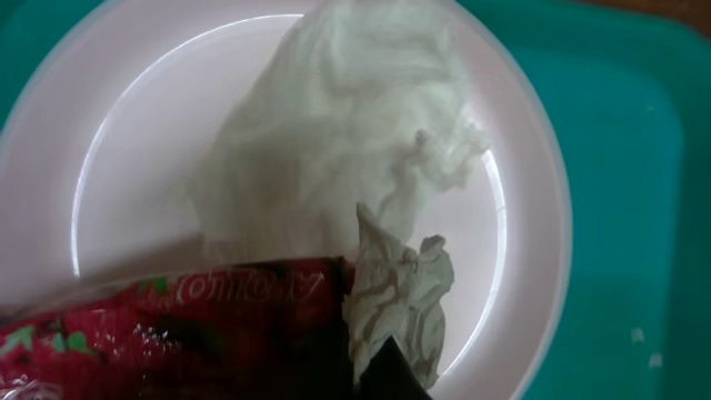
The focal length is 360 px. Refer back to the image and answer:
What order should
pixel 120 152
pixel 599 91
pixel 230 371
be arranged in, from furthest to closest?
1. pixel 599 91
2. pixel 120 152
3. pixel 230 371

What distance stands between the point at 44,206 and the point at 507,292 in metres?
0.162

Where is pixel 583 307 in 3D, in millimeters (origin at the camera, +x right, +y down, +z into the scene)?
(96, 45, 151)

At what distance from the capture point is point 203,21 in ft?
0.409

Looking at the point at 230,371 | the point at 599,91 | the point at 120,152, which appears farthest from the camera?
the point at 599,91

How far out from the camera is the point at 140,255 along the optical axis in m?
0.121

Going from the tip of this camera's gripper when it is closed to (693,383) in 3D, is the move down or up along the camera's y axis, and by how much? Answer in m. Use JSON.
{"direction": "down", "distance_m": 0.042}

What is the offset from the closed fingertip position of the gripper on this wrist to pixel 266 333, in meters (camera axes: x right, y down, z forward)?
(-0.023, 0.002, 0.001)

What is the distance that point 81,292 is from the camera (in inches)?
4.46

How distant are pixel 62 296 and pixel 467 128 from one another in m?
0.147

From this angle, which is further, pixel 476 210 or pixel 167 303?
pixel 476 210

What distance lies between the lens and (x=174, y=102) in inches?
4.85

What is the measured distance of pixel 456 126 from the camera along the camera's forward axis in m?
0.132

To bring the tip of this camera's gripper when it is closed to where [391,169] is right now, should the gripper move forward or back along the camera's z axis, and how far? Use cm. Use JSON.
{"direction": "forward", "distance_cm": 3.5}

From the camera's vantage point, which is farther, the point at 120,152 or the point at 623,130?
the point at 623,130

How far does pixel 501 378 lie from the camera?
0.132 m

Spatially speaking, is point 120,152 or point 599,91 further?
point 599,91

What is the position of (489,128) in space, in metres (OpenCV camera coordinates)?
(0.049, -0.027, 0.133)

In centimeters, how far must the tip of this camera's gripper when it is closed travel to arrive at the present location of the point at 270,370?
2.4

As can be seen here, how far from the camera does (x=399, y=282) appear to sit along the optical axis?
0.285 feet

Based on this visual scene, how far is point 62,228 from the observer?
0.383ft

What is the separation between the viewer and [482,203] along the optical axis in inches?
5.35

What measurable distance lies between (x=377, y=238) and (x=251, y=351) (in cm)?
4.5

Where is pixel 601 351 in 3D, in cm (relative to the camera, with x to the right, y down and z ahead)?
(10.4, 6.4, 15.2)

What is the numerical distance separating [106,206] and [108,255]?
0.054ft

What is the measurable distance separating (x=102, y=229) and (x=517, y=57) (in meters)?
0.169

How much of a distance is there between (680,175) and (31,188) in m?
0.247
